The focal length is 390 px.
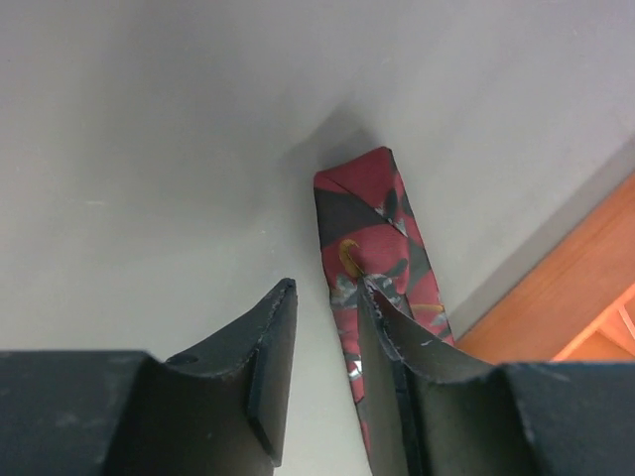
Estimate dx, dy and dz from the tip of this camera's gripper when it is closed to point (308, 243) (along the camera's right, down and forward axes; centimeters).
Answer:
(-0.8, -1.7, 3.4)

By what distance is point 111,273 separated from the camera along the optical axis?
0.159m

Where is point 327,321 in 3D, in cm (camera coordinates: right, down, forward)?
(0.3, 4.4, 20.6)

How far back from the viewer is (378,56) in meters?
0.157

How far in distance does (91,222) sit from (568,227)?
10.09 inches

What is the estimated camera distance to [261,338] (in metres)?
0.088

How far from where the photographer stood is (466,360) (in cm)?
7.3

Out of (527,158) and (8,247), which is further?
(527,158)

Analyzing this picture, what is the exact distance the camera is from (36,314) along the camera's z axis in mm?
156

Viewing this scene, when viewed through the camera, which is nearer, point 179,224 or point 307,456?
point 179,224

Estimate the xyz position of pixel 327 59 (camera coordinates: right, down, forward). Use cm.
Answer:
(0.2, -7.0, 15.1)

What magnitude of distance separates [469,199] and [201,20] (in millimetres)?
149

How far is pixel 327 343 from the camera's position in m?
0.213

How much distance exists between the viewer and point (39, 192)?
0.138 meters

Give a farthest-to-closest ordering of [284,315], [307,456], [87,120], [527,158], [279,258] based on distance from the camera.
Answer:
[307,456]
[527,158]
[279,258]
[87,120]
[284,315]

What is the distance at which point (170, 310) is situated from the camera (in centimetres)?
17.4

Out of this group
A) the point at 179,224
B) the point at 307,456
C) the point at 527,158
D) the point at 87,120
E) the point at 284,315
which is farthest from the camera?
the point at 307,456

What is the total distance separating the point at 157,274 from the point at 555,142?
0.210 meters

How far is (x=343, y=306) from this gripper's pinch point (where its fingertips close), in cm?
3.5

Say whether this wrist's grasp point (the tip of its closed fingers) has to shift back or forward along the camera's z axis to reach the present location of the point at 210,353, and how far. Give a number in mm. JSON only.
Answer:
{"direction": "back", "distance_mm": 71}

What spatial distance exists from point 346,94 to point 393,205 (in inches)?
1.96

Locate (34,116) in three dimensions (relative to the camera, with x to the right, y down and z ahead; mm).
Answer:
(-97, -41, 129)

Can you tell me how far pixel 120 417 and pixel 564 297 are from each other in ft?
0.807

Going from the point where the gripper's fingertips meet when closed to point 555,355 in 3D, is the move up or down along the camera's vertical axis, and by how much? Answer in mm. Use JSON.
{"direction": "down", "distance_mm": 44}

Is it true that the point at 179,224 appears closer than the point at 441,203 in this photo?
Yes

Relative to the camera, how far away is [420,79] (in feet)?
0.547

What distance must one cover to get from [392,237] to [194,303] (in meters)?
0.094
